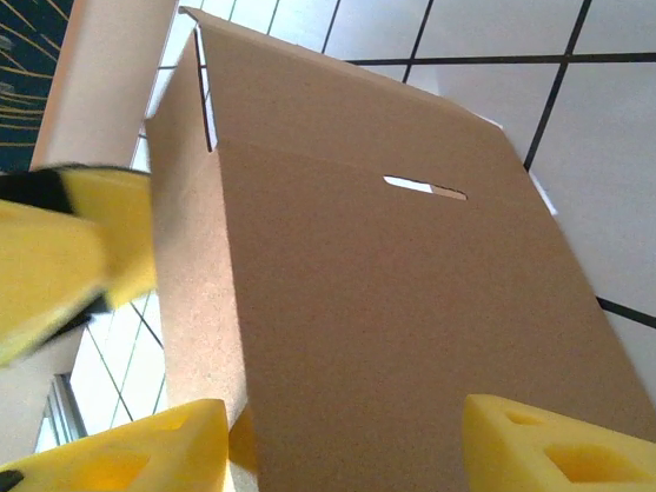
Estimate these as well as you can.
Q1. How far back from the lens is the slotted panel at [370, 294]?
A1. roughly 4.7 inches

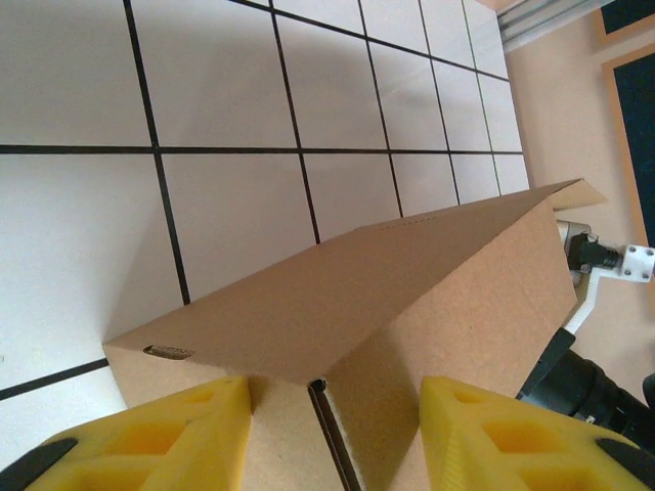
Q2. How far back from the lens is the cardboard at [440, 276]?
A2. roughly 4.6 inches

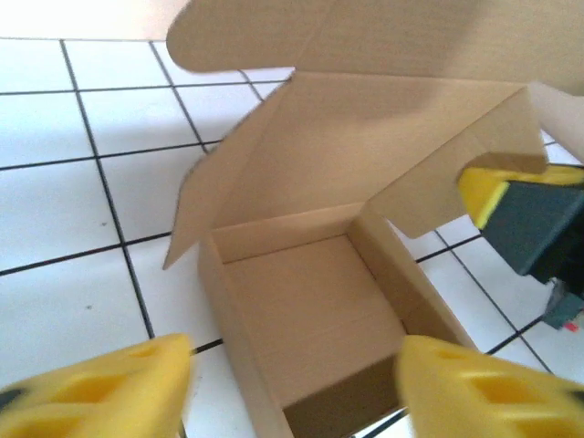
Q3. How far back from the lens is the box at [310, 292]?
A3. roughly 11.7 inches

